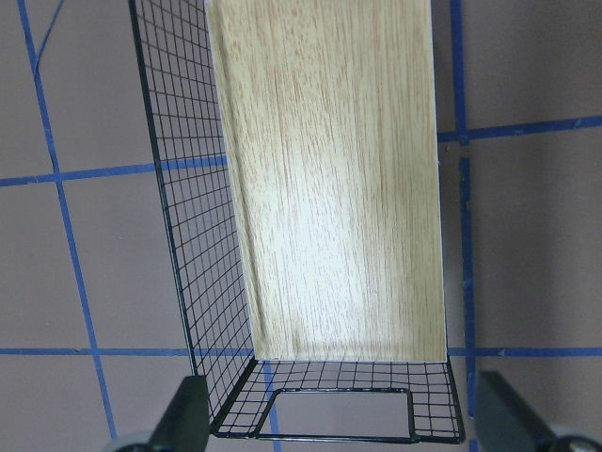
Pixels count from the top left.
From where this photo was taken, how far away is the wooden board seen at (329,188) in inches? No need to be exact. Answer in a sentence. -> Seen from the camera, the wooden board seen at (329,188) lies at a depth of 13 inches.
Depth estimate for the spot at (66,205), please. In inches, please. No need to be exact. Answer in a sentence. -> Looking through the camera, the spot at (66,205) is about 22 inches away.
